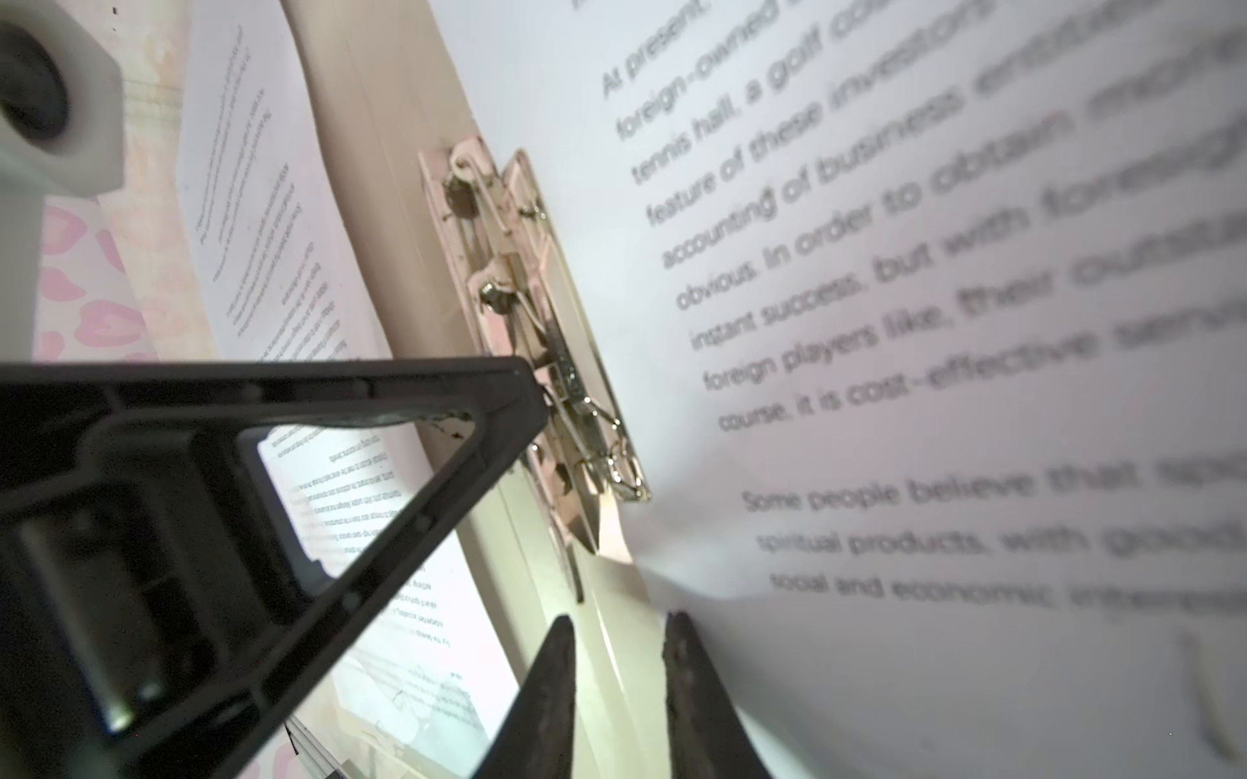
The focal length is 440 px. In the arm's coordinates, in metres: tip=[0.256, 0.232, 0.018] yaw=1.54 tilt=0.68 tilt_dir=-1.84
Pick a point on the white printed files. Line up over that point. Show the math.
White printed files: pixel (945, 271)
Going straight down, the gripper lands at: (634, 618)
Gap right in the picture ≈ 0.044 m
Gap up in the picture ≈ 0.074 m
Picture right, in the arm's axes = (cos(yaw), sin(yaw)) = (cos(1.54), sin(1.54)) = (0.031, 1.000)
Picture up, in the arm's axes = (-sin(yaw), cos(yaw)) = (-1.000, 0.031)
Move = gap right * picture right + gap up * picture up = 0.044 * (0.031, 1.000) + 0.074 * (-1.000, 0.031) = (-0.073, 0.046) m
Target = tip + move = (0.256, 0.232) + (-0.073, 0.046) = (0.183, 0.278) m
Length of the move = sqrt((-0.073)^2 + 0.046^2) = 0.086 m
Lined up before moving (within 0.02 m)? 0.086 >= 0.02, so no
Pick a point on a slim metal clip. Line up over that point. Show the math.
Slim metal clip: pixel (534, 303)
Going straight down, the gripper lands at: (634, 618)
Gap right in the picture ≈ -0.027 m
Gap up in the picture ≈ 0.065 m
Picture right, in the arm's axes = (cos(yaw), sin(yaw)) = (cos(1.54), sin(1.54)) = (0.031, 1.000)
Picture up, in the arm's axes = (-sin(yaw), cos(yaw)) = (-1.000, 0.031)
Move = gap right * picture right + gap up * picture up = -0.027 * (0.031, 1.000) + 0.065 * (-1.000, 0.031) = (-0.066, -0.025) m
Target = tip + move = (0.256, 0.232) + (-0.066, -0.025) = (0.190, 0.207) m
Length of the move = sqrt((-0.066)^2 + (-0.025)^2) = 0.071 m
Lined up before moving (within 0.02 m)? 0.071 >= 0.02, so no
